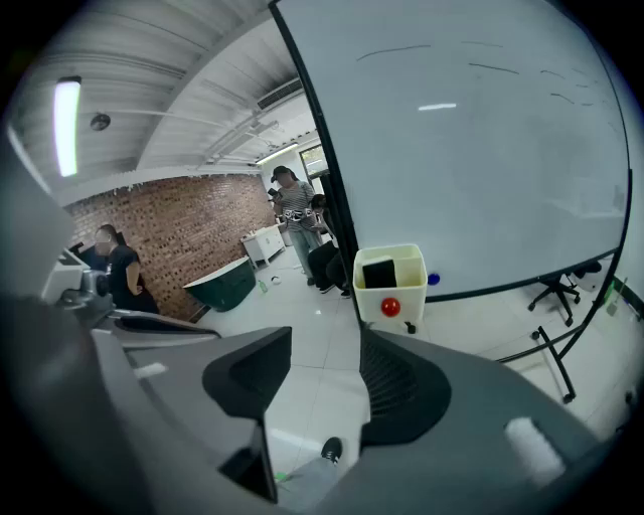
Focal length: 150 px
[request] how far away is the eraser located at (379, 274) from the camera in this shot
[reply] About 26.1 centimetres.
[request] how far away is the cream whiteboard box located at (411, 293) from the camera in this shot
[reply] About 20.7 centimetres.
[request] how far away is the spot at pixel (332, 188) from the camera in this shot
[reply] About 26.3 centimetres.
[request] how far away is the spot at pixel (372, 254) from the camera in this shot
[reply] About 29.3 centimetres.
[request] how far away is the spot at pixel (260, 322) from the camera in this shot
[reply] About 164.9 centimetres.
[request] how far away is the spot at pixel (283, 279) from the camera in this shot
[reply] About 245.4 centimetres.
